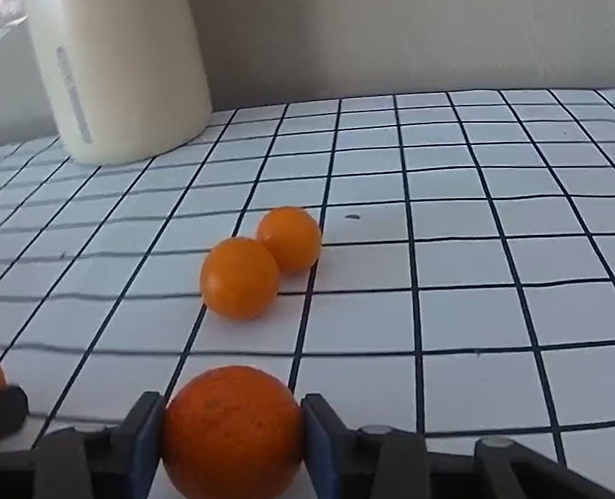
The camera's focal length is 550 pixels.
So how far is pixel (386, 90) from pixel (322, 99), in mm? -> 62
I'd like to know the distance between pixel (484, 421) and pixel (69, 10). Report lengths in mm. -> 378
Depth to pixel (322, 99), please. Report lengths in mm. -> 518
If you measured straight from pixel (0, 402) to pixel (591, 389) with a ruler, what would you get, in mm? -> 211
